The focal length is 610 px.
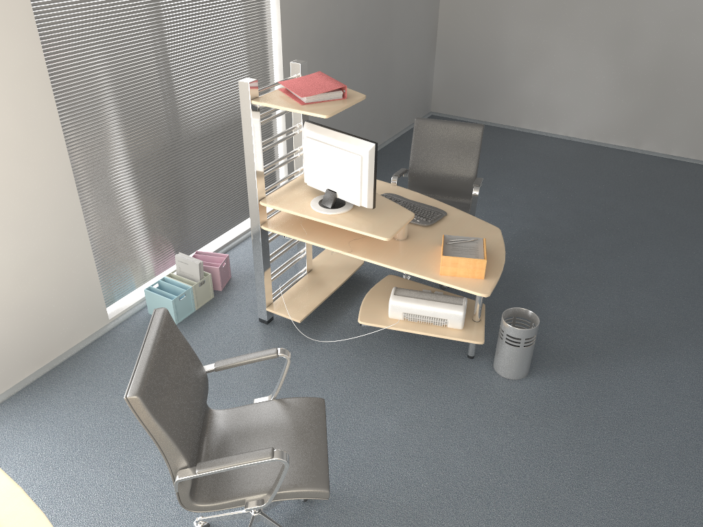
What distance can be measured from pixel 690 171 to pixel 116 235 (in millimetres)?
5517

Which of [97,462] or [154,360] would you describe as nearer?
[154,360]

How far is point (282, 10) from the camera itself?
15.0 ft

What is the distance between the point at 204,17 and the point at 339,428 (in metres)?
2.76

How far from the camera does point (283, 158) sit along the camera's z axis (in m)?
3.64

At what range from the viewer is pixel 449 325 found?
3.46 meters

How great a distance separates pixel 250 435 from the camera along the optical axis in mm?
2478

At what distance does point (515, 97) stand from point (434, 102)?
3.36 ft

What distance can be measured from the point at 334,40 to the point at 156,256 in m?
2.49

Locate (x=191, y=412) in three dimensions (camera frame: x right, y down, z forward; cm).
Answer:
(-59, 55, 226)

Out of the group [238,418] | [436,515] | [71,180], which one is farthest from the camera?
[71,180]

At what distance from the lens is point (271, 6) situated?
4562mm

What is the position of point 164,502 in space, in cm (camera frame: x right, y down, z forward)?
(-86, 110, 281)

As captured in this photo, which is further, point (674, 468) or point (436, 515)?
point (674, 468)

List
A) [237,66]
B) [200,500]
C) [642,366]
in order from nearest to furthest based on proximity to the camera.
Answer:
[200,500]
[642,366]
[237,66]

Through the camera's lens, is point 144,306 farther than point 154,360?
Yes

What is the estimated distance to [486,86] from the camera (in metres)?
7.18

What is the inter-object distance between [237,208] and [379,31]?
2445 mm

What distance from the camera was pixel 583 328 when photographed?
396 centimetres

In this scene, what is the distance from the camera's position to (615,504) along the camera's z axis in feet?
9.28

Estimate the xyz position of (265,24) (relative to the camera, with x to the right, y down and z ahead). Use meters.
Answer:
(-0.64, -1.79, 4.55)

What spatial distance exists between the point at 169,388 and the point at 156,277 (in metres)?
2.31

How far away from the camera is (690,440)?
3166mm
